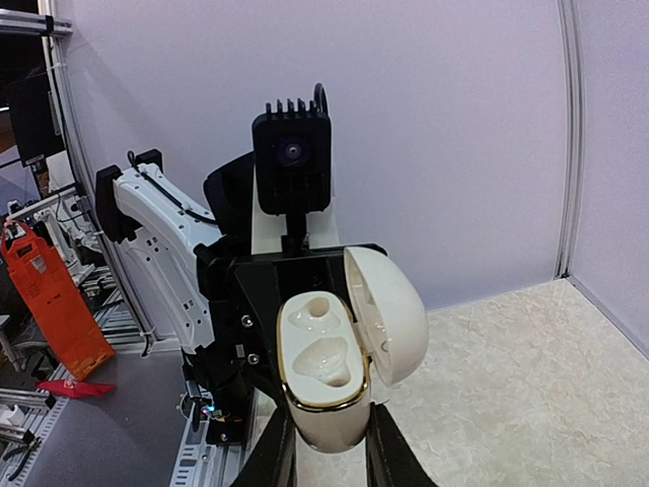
To line the tool tip up with the charging case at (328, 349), do you move up or down in the image?
Options: down | up
Answer:
up
How far forward along the gripper's pointing direction does the charging case sit relative to the gripper's fingertips in cm?
Answer:
0.5 cm
